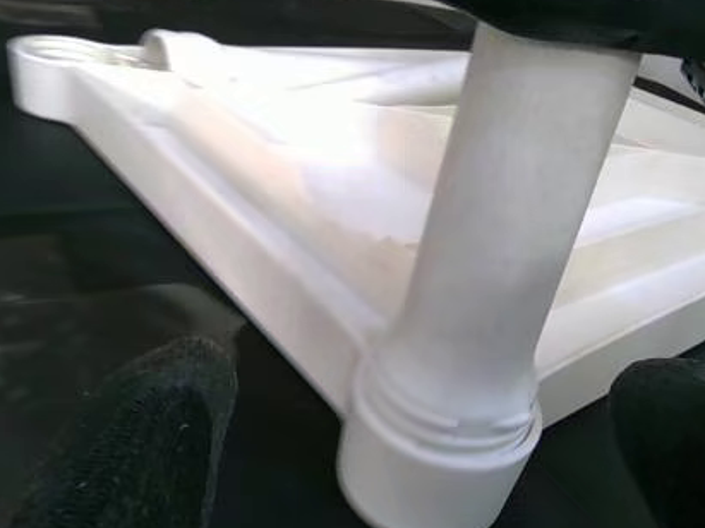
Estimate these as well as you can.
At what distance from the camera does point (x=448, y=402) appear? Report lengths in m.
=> The depth is 0.159 meters.
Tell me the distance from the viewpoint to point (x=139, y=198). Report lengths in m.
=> It's 0.310 meters away.
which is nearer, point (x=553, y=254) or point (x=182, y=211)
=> Looks like point (x=553, y=254).
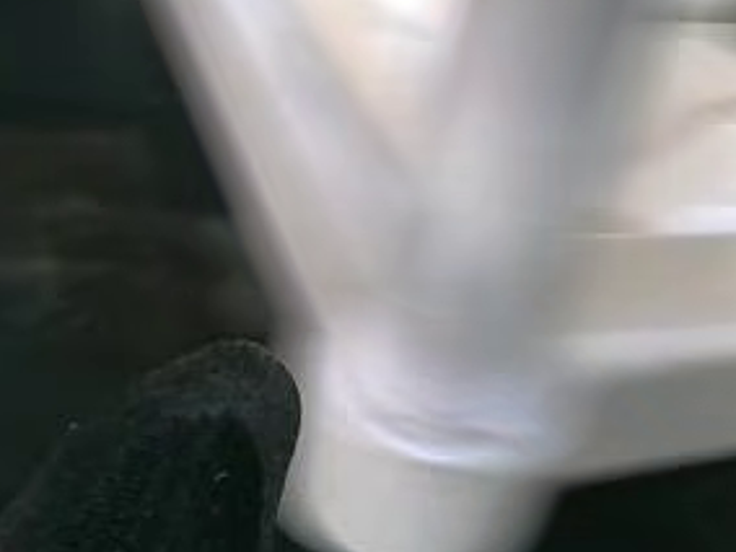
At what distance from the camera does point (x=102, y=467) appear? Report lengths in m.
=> The depth is 0.077 meters.
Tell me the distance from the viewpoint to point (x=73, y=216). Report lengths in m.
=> It's 0.279 meters away.
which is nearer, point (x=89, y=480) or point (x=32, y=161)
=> Looks like point (x=89, y=480).
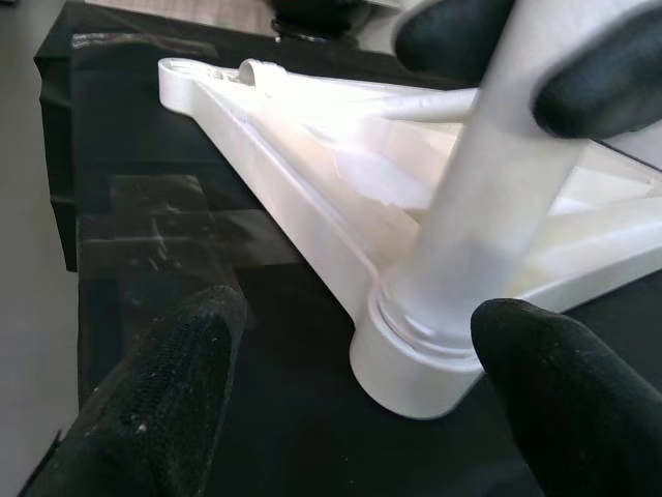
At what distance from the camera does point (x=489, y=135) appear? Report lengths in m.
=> The depth is 0.110 meters.
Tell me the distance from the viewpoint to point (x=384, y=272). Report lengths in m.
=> It's 0.158 meters away.
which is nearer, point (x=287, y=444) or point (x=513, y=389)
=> Looks like point (x=513, y=389).
